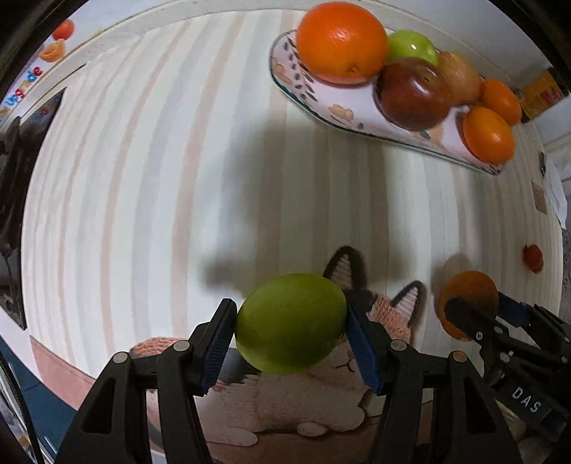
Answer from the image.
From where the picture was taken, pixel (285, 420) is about 13.2 cm away.
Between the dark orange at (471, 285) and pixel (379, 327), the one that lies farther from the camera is the dark orange at (471, 285).
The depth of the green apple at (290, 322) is 8.8 cm.
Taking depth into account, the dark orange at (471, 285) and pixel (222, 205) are 19.1 cm apart.
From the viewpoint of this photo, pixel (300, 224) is 15.3 cm away.
